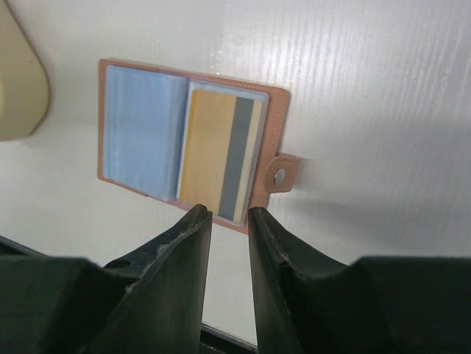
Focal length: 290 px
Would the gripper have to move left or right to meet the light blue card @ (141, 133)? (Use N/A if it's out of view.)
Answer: left
